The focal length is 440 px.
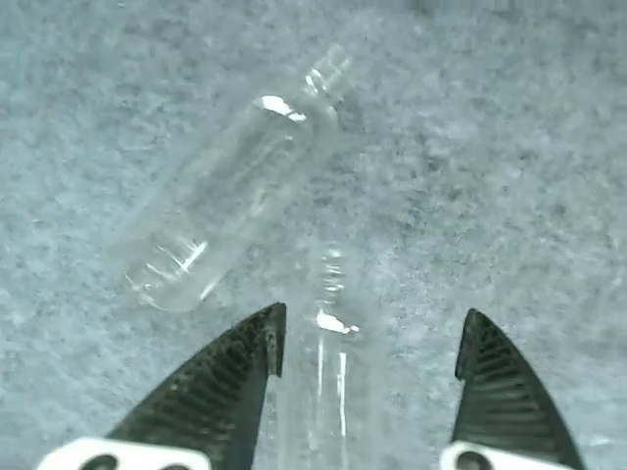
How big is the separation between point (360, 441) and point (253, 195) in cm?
11.8

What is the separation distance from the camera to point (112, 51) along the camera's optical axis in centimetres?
18.2

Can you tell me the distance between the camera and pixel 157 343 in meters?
0.202

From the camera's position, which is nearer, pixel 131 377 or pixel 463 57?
pixel 463 57

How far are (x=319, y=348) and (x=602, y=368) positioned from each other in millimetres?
114

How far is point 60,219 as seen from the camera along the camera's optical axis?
0.649ft

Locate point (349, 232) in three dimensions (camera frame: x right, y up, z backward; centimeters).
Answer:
(1.0, 0.1, -18.2)

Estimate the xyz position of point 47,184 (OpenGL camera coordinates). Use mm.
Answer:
(-122, 23, -196)

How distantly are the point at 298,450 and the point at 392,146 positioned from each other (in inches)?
5.55

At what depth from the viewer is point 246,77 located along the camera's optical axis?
17.7 centimetres

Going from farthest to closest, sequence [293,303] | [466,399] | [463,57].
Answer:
[293,303] → [463,57] → [466,399]

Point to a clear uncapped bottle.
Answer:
(331, 381)

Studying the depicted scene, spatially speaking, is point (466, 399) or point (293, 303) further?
point (293, 303)

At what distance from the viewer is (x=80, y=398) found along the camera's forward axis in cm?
21.3

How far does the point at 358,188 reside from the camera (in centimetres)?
17.8

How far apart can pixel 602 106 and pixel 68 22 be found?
21.3 centimetres

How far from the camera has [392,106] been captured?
0.171 metres

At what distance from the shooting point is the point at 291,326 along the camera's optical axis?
0.630 feet
